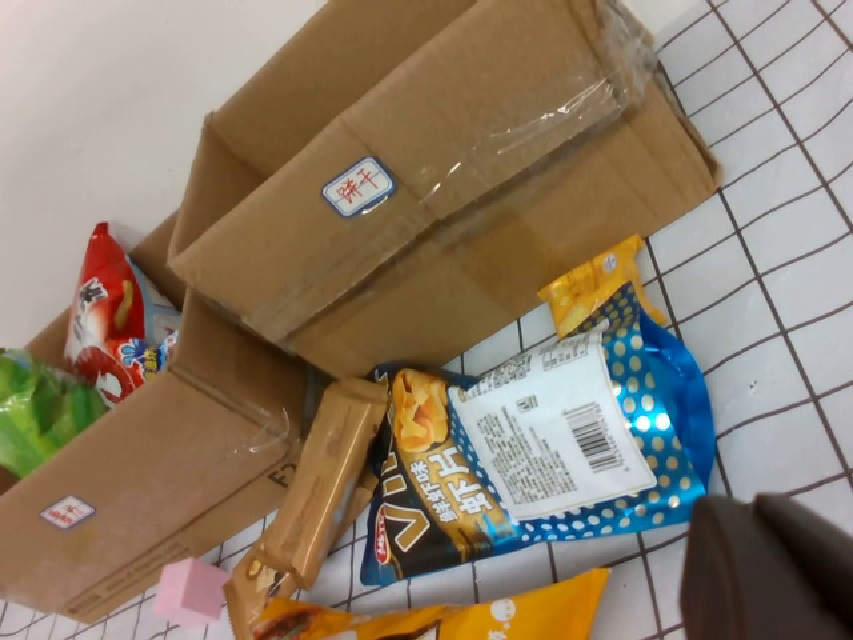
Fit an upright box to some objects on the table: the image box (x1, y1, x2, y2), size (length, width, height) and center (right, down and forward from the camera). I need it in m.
1. blue chip bag: [361, 283, 716, 585]; [0.219, 0.114, 0.068]; [0.035, 0.062, 0.437] m

